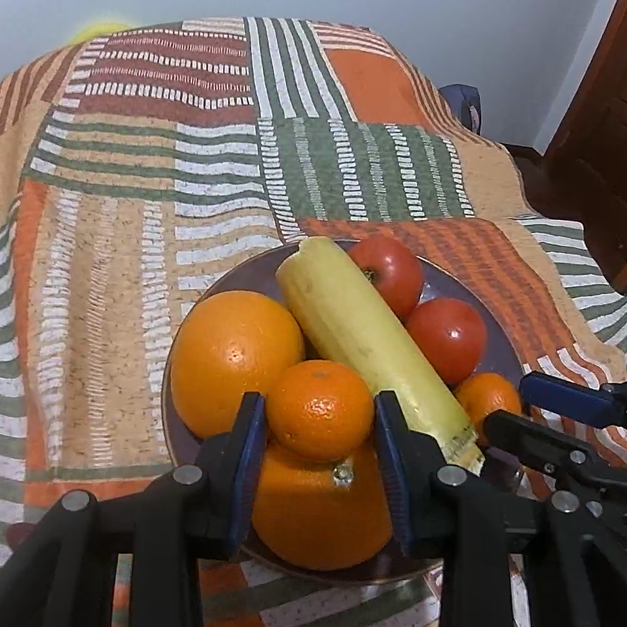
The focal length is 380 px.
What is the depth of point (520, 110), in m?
1.60
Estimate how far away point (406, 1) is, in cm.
100.2
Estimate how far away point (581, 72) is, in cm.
137.3
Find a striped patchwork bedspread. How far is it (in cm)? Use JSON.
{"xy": [267, 113], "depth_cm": 34.3}
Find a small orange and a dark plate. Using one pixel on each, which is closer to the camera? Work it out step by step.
Small orange: at (319, 408), depth: about 10.6 cm
Dark plate: at (253, 276), depth: about 21.8 cm
Comparison: 10.6 < 21.8
Closer: small orange
